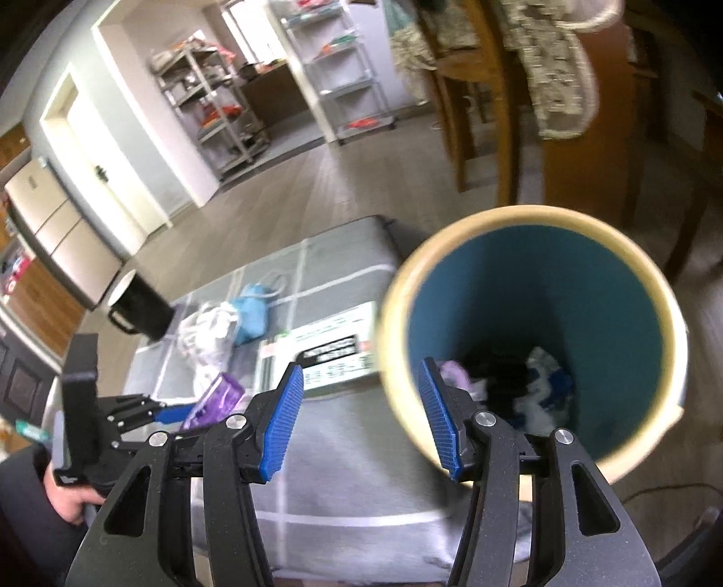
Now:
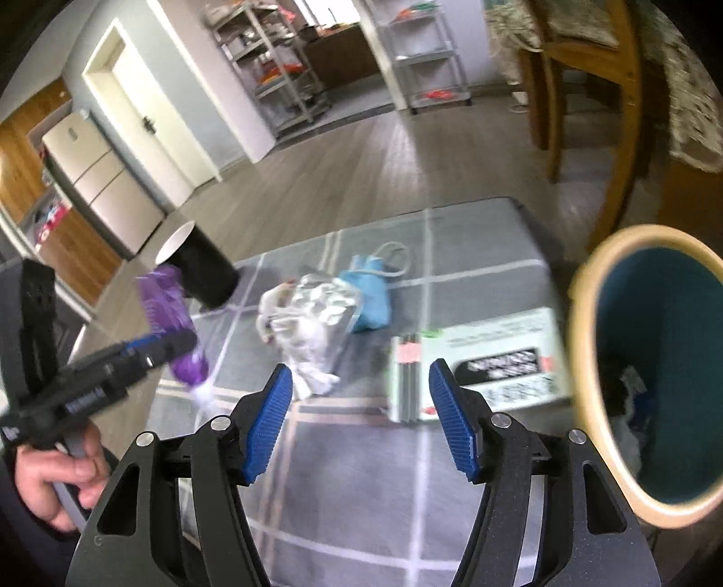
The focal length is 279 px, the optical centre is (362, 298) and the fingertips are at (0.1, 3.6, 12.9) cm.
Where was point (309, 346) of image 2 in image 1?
[205, 353]
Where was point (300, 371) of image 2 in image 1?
[204, 373]
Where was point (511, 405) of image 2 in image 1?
[332, 381]
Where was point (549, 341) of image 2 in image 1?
[369, 328]
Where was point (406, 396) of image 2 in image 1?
[264, 382]
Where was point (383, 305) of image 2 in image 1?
[260, 319]
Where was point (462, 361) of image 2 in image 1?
[300, 352]
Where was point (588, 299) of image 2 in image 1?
[401, 288]
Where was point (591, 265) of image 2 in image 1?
[412, 259]
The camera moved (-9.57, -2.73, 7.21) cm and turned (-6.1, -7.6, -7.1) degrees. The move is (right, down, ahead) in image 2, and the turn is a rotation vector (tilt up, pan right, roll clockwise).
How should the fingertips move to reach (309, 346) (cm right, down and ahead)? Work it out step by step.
In image 1: (205, 353)
Lens distortion: too large to triangulate
Estimated depth ≈ 21.4 cm
Right of the camera ≈ -4.2 cm
Down from the camera ≈ 3.8 cm
Offset = (right, down, depth) − fingertips = (-4.2, 3.8, 21.4) − (0.1, 3.6, 12.9) = (-4.3, 0.2, 8.5) cm
If I closed now, would that point be between the fingertips? no
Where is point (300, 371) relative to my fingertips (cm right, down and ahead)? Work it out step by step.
In image 1: (204, 373)
Lens distortion: too large to triangulate
Estimated depth ≈ 22.9 cm
Right of the camera ≈ -5.3 cm
Down from the camera ≈ 6.3 cm
Offset = (right, down, depth) − fingertips = (-5.3, 6.3, 22.9) − (0.1, 3.6, 12.9) = (-5.4, 2.7, 10.0) cm
If I closed now, would that point be between the fingertips? no
